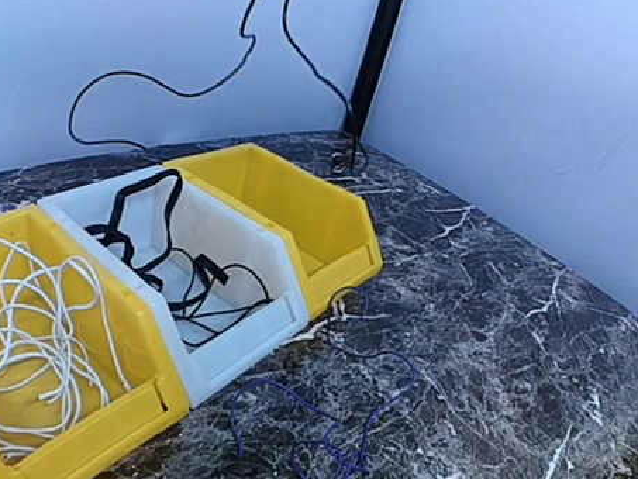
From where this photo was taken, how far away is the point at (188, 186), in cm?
37.9 centimeters
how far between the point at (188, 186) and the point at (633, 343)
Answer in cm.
53.8 centimeters
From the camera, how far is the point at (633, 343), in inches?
19.8 inches
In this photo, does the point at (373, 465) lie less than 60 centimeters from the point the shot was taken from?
yes
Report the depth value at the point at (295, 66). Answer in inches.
30.3 inches
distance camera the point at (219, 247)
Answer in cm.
36.9 centimeters
